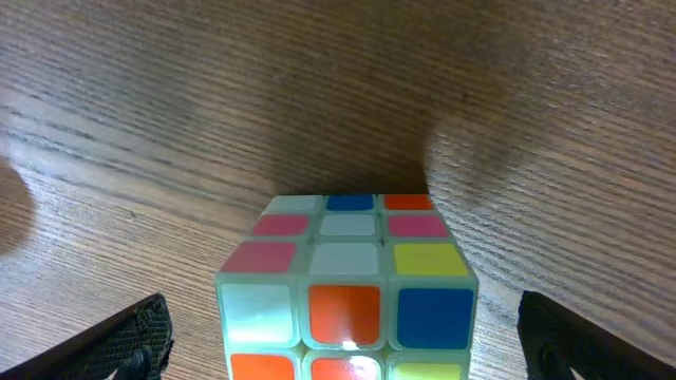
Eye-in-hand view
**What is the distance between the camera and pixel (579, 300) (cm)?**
13.0

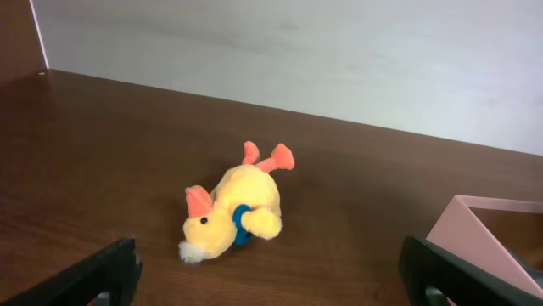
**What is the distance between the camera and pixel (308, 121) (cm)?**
58.9

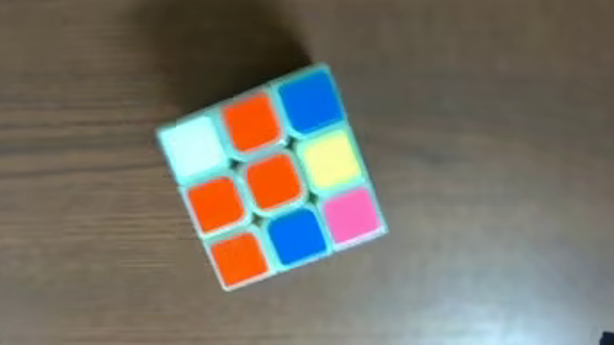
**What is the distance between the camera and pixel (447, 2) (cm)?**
22.6

